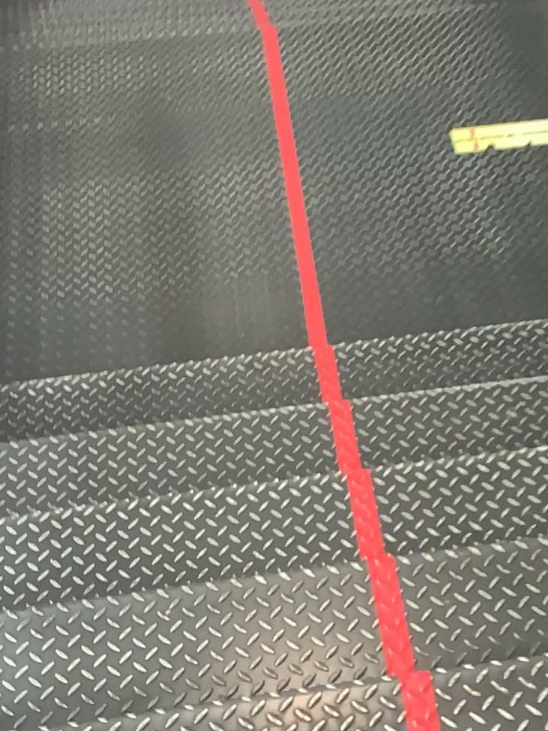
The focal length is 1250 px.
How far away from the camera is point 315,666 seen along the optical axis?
82.9 inches

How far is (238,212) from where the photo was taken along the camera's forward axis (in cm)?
374

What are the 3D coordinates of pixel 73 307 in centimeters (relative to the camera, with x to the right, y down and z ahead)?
(-56, -17, 355)

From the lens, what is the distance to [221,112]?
13.2ft

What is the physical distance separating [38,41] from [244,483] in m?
2.42

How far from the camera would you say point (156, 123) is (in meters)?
4.00

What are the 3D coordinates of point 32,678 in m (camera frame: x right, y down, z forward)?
(-0.40, 0.52, 2.18)

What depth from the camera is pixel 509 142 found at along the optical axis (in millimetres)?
3784

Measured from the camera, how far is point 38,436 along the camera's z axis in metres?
2.97

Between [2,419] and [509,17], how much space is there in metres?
2.37

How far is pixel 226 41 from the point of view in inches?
171

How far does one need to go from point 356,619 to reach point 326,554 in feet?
0.69

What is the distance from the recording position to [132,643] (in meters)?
2.24

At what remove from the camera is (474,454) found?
2.69m

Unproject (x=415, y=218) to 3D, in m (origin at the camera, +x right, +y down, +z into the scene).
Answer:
(0.43, -0.44, 3.72)
